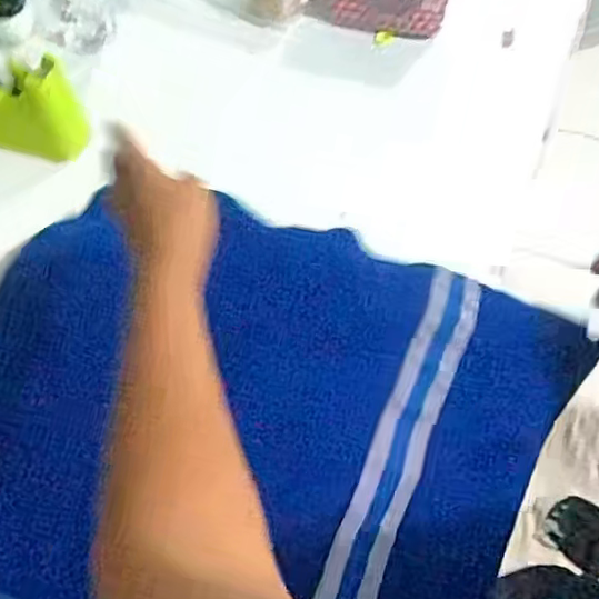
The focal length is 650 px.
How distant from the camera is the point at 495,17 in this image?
166.3 cm

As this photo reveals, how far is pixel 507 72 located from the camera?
5.922 feet

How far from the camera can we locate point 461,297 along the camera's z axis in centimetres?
58.4

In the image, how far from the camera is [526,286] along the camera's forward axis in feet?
5.432

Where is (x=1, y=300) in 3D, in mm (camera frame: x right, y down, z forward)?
(-286, 2, 593)

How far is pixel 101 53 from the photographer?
848mm

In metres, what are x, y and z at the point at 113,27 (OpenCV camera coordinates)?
(-0.238, -0.339, 0.822)

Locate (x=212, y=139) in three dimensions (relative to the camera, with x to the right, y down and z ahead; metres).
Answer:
(-0.140, -0.243, 1.013)

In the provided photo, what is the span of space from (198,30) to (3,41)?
0.246 metres

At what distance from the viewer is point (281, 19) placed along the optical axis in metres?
0.856

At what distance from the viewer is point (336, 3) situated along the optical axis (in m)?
0.846

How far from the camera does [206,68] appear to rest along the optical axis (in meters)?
0.898

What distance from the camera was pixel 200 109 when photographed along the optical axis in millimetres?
956
